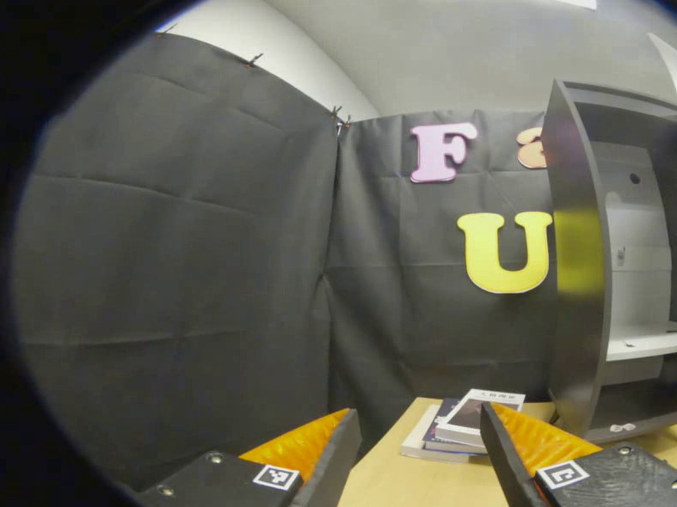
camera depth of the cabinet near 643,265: 40.2 cm
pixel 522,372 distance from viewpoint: 76.5 cm
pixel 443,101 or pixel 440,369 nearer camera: Pixel 440,369
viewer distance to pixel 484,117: 102.5 cm
